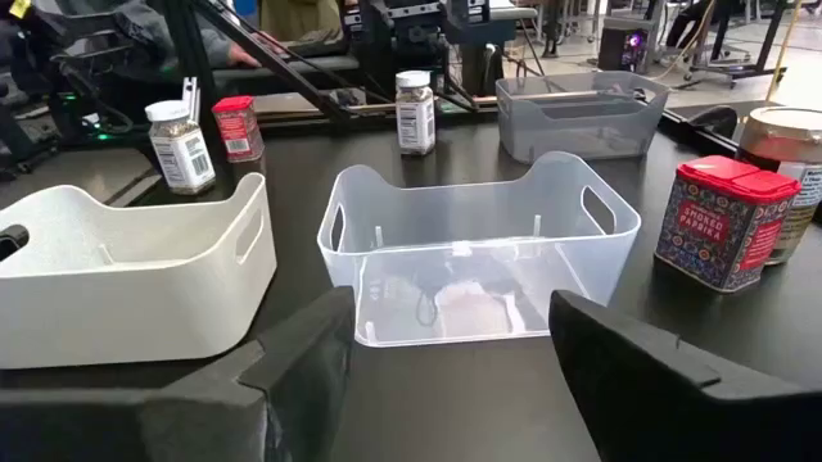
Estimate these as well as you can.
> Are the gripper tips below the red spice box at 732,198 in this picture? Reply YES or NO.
YES
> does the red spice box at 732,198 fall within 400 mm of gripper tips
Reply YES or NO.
YES
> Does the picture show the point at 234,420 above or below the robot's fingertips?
below
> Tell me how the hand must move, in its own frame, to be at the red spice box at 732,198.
right by 206 mm; down by 20 mm; forward by 175 mm
